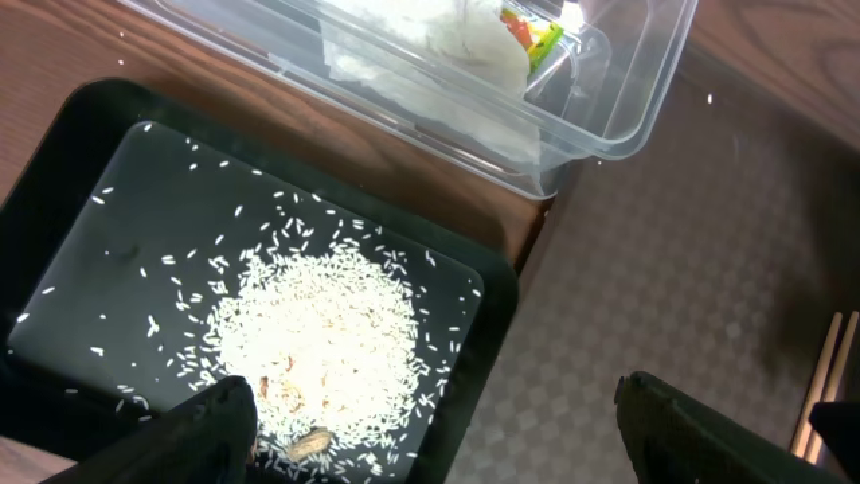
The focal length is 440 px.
| the black tray at x=93, y=148 left-right relation to gripper | Left. |
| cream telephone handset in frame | No. |
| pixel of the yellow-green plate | Yellow-green plate not found. |
